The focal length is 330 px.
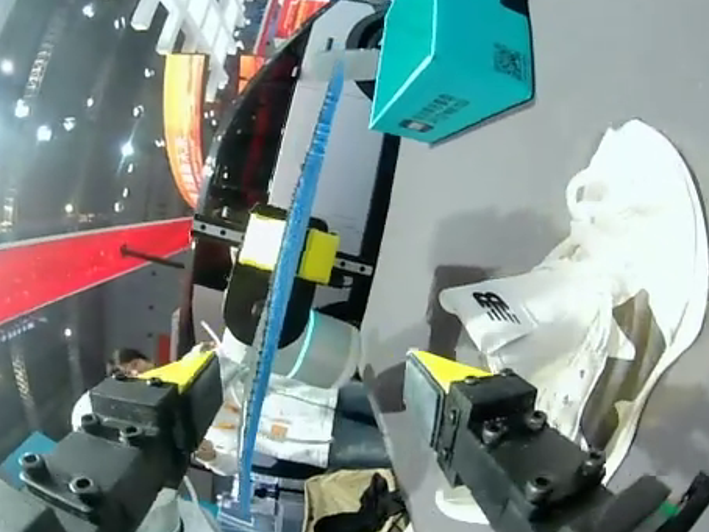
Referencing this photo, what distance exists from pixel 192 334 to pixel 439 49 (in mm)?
2948

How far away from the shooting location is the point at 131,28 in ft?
11.98

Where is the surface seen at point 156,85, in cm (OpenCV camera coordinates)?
(-352.2, -326.3, 455.9)

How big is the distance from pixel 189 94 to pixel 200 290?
13.718 ft

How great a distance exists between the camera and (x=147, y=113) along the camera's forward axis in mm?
4646

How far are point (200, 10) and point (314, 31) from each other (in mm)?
4565

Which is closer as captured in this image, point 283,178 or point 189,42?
point 283,178

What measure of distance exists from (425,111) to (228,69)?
606.1cm

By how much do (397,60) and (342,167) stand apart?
1.95 meters

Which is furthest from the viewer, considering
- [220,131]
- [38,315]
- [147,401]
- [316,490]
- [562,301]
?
[38,315]

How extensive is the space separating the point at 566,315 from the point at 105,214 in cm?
645.2

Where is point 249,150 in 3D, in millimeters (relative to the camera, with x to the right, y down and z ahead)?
(-836, -925, 2446)

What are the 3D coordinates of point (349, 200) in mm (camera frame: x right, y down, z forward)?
(-40, -519, 2593)

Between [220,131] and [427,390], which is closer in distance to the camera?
[427,390]

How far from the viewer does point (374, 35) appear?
2363 mm

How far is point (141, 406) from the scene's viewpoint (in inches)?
2.35

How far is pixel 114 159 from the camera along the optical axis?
4.50m

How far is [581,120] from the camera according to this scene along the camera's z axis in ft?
0.81

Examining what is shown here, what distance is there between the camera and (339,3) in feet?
7.46

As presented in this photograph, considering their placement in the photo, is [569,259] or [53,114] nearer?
[569,259]

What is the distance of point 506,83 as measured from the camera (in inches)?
12.49

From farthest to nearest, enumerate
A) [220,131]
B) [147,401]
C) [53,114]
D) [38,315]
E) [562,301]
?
1. [38,315]
2. [53,114]
3. [220,131]
4. [562,301]
5. [147,401]

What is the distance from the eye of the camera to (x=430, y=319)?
21.97 inches
